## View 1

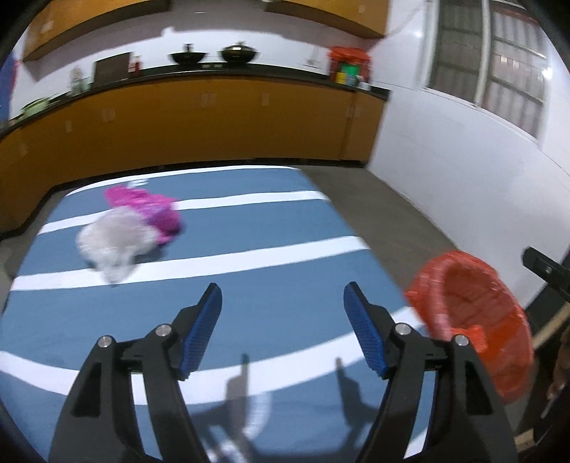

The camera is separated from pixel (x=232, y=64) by 130.8cm.
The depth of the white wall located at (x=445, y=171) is 123.1cm.
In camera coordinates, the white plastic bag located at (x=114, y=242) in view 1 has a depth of 18.5cm.
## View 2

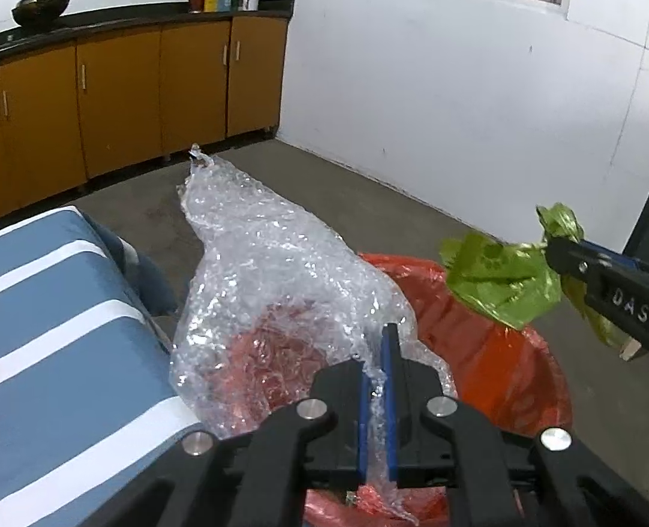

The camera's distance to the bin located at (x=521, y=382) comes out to 29.8cm.
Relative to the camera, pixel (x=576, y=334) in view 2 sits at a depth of 97.1cm.
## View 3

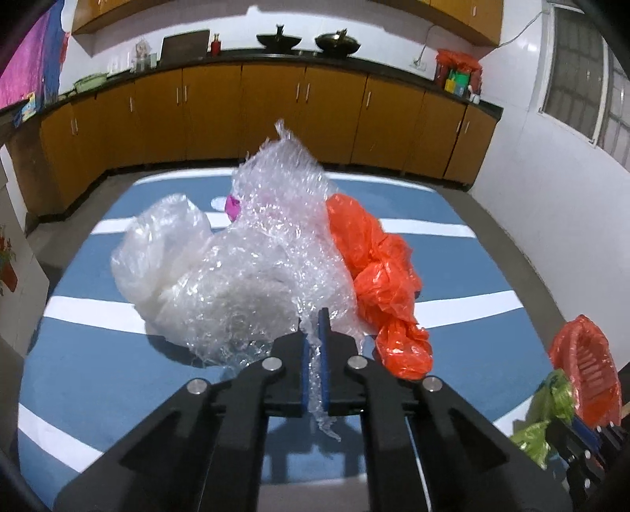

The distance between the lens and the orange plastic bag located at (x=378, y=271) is 16.4cm.
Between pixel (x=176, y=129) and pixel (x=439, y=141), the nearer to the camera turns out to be pixel (x=176, y=129).
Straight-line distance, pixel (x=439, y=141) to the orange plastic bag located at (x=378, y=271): 179.5cm.
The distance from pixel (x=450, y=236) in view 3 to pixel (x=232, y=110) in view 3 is 144.5cm.
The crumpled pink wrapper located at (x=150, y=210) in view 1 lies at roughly 22.9cm from the camera.
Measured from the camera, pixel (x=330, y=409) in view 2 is 7.9cm away.
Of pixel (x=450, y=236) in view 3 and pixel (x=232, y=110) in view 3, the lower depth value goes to pixel (x=450, y=236) in view 3.
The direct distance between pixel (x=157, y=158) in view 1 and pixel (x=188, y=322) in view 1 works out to 168.4cm.
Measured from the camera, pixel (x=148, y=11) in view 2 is 158.5cm away.
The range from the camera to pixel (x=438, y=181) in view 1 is 131.3cm.
